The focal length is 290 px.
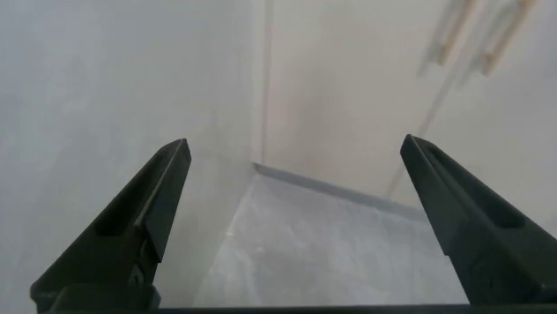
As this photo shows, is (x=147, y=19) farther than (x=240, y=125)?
No

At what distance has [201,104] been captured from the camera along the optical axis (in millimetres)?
542

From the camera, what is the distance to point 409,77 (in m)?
0.62

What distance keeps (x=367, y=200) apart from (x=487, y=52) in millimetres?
578

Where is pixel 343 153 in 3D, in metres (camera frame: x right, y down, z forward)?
(0.186, -0.008, 0.825)

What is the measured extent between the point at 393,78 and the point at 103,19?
558 millimetres

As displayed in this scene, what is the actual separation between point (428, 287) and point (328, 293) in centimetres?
29.9

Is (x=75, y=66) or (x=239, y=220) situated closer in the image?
(x=75, y=66)

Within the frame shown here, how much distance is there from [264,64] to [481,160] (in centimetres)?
58.7

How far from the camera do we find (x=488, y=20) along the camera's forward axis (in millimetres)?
510

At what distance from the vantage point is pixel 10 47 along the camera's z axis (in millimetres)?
216

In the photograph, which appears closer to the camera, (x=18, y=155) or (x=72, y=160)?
(x=18, y=155)

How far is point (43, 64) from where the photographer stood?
0.24 metres

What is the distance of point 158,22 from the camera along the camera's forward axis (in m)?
0.37

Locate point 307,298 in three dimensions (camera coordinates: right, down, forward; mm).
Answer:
(79, 395, 787)

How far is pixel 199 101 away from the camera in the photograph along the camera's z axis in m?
0.53

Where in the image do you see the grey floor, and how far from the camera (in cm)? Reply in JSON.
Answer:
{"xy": [321, 253], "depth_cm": 88.1}

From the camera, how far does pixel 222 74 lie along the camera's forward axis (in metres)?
0.58
